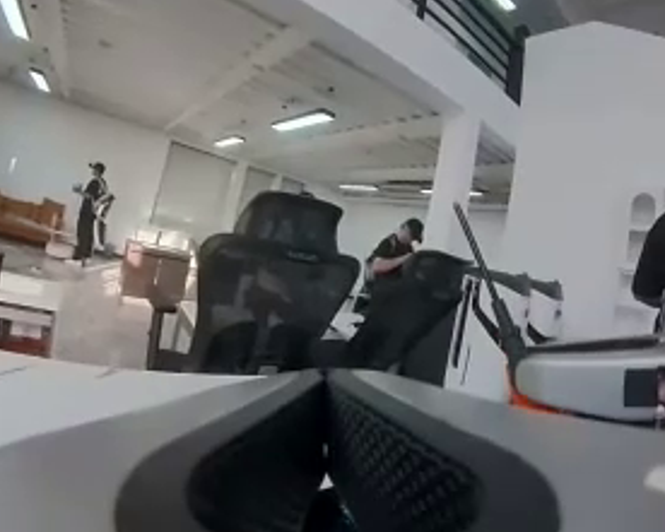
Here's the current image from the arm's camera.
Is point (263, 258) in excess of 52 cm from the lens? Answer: yes
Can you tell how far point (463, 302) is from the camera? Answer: Roughly 229 cm from the viewpoint.
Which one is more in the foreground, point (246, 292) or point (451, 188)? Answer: The closer one is point (246, 292).
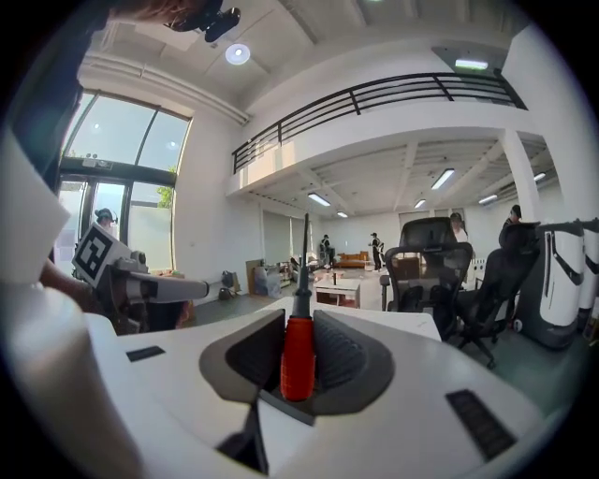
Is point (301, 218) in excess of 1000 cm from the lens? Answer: no
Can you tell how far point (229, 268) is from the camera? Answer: Roughly 328 cm from the viewpoint.
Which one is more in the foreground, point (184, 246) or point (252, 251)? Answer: The closer one is point (184, 246).
